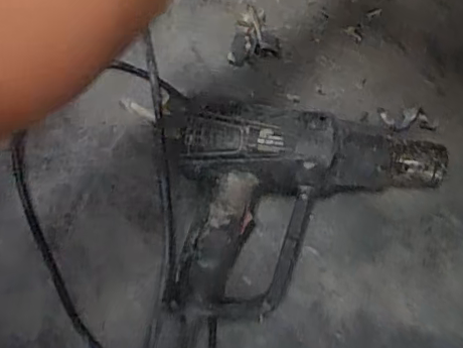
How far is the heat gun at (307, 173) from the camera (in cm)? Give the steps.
Edge pixels: (175, 157), (447, 157)
True size ≈ 23.9 cm
Apparent size = 447 - 175 = 272 px
Focal length ≈ 580 px
Depth = focal length × true size / apparent size = 580 × 23.9 / 272 = 51.0 cm
